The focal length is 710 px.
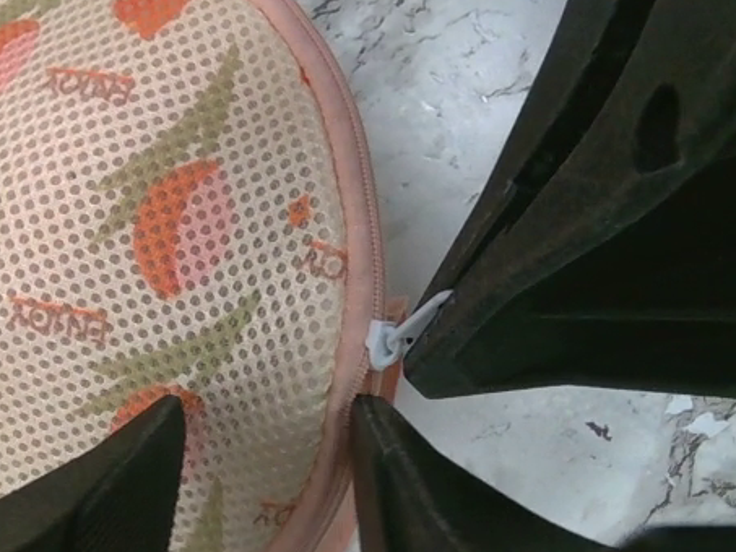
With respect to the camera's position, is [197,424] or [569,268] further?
[197,424]

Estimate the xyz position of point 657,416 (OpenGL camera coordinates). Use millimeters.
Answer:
(89, -44, -224)

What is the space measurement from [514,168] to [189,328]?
7.4 centimetres

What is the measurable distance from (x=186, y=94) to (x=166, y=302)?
0.145 ft

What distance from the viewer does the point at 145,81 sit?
150 millimetres

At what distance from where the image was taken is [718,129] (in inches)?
2.71

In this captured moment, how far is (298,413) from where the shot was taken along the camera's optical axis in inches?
5.61

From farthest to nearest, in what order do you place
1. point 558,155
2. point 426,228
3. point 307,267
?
point 426,228 → point 307,267 → point 558,155

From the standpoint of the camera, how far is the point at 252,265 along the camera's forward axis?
14.4cm

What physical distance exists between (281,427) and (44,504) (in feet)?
0.215

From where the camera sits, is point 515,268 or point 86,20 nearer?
point 515,268

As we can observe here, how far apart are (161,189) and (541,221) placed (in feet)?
0.268

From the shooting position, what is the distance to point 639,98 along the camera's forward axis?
3.13 inches

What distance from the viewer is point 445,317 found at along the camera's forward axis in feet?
0.405

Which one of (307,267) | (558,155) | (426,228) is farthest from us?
(426,228)

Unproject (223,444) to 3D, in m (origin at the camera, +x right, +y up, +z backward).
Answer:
(-0.031, -0.036, -0.145)

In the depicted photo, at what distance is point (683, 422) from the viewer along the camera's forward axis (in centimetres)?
22.4

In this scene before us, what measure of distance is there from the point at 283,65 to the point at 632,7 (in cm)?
8.0

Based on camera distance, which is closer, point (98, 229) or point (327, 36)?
point (98, 229)

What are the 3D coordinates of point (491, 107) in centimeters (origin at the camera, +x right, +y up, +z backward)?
(3.8, 5.2, -22.8)

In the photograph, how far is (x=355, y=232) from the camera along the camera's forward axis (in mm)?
144

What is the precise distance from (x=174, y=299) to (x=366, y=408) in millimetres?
47

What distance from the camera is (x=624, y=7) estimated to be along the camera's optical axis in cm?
8.5
